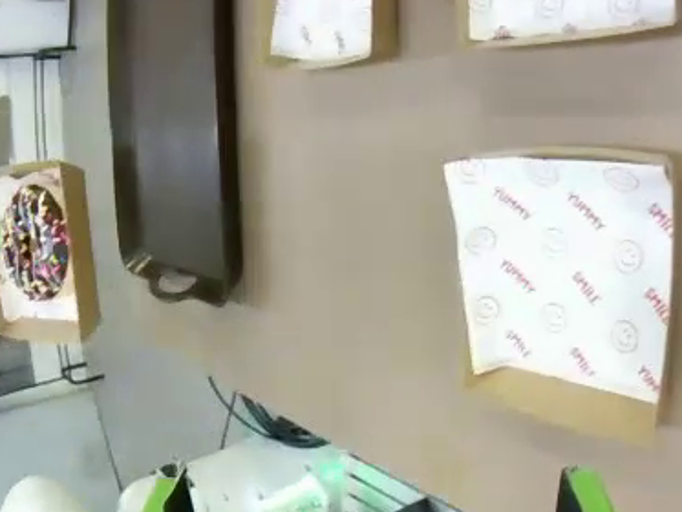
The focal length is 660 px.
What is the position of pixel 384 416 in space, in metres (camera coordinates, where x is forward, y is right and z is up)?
(0.507, 0.034, -0.125)

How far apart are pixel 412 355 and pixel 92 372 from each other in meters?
3.89

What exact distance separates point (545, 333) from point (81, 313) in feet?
1.11

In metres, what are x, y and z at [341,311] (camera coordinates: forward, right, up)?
(0.528, 0.000, -0.044)

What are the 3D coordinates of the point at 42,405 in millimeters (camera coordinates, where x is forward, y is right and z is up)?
(3713, -1837, -887)

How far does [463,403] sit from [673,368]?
0.16 metres

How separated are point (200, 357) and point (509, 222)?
47.7cm

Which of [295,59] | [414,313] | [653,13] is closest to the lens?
[653,13]

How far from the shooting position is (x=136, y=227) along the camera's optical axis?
2.694ft

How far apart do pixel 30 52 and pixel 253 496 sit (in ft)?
12.47

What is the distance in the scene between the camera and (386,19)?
428mm

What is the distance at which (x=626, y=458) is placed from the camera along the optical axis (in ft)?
1.13

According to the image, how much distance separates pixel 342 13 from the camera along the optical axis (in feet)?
1.55

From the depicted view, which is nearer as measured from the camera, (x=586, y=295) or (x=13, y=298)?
(x=586, y=295)

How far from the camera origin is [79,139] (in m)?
3.74

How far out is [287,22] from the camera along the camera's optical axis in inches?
20.57

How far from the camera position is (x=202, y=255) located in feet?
2.29

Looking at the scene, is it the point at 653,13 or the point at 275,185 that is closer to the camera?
the point at 653,13

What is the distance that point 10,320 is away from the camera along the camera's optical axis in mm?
530

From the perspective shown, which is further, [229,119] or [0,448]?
[0,448]

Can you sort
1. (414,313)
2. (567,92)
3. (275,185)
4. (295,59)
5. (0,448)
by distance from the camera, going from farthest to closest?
(0,448) > (275,185) > (295,59) > (414,313) > (567,92)

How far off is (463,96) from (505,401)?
188 mm

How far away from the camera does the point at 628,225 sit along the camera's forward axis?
1.064 ft
